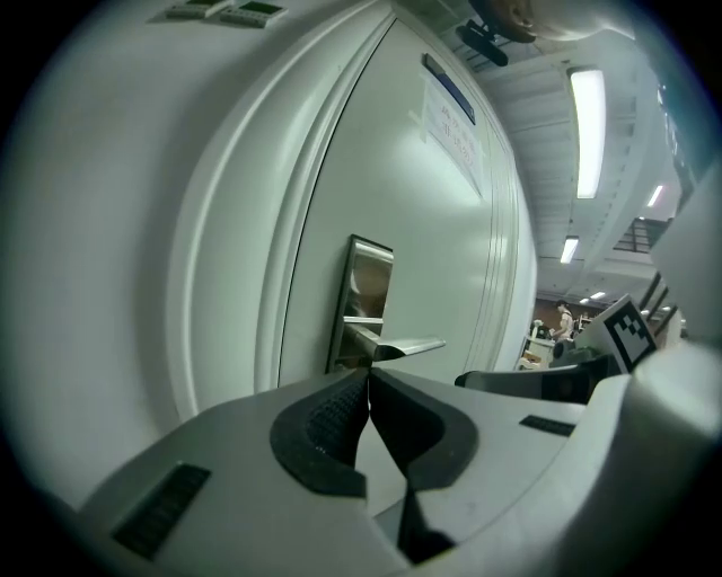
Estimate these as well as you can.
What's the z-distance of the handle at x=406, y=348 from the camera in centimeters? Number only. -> 19.0
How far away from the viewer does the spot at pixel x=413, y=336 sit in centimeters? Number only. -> 30.3
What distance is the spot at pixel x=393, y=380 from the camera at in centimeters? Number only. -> 8.8
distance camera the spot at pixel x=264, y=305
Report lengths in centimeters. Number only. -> 15.8
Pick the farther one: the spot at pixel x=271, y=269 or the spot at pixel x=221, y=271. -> spot at pixel x=271, y=269
